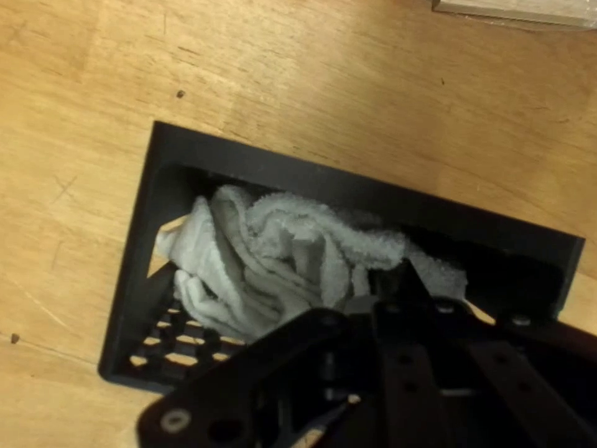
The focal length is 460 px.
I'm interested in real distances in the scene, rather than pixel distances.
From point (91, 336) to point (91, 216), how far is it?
70mm

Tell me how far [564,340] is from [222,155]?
10.5cm

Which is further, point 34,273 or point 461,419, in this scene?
point 34,273

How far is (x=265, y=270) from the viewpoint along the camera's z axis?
19.1 centimetres

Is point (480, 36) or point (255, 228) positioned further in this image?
point (480, 36)

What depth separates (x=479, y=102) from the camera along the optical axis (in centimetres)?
26.4

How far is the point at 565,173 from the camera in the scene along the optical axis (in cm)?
27.1

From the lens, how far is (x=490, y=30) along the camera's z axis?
259mm

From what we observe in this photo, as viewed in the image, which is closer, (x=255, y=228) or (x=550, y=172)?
(x=255, y=228)

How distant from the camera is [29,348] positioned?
0.875 ft

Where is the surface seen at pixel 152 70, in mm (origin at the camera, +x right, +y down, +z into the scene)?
(-80, -84, 254)

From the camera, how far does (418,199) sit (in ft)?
0.457

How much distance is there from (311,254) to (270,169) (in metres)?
0.055

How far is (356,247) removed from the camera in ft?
0.562

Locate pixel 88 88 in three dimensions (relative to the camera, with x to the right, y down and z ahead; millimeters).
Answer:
(-115, -74, 253)

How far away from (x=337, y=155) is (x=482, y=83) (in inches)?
3.69

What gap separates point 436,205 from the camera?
0.139m
